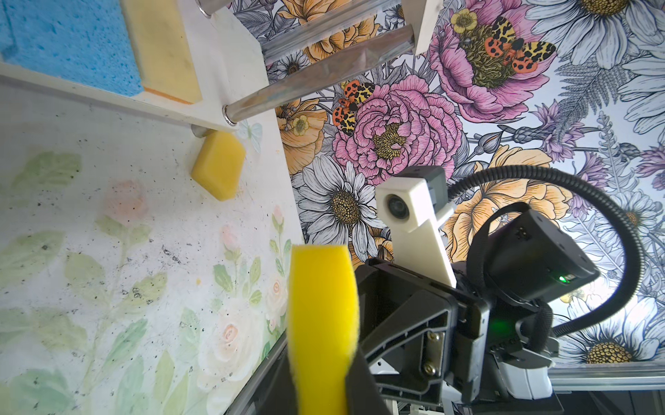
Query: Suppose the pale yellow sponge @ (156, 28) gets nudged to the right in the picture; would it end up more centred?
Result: yes
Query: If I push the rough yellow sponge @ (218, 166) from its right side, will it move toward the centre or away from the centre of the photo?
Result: away from the centre
